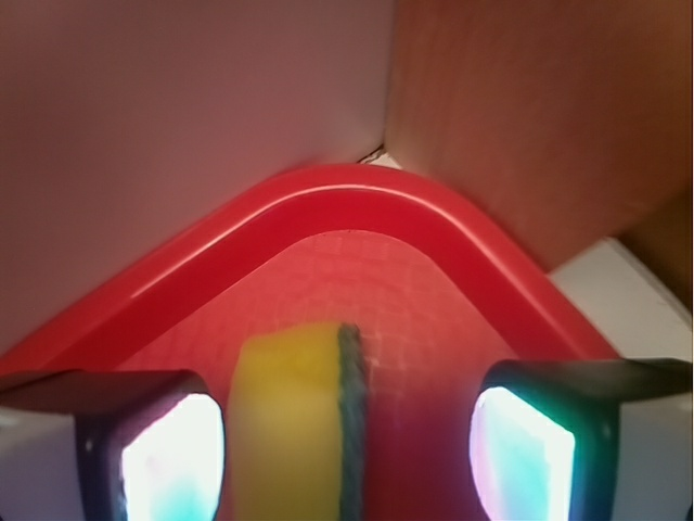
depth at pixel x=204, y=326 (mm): 130
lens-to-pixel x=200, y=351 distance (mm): 126
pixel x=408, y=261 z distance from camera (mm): 134
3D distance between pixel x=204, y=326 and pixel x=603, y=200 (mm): 128
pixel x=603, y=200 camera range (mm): 83
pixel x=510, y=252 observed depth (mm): 112
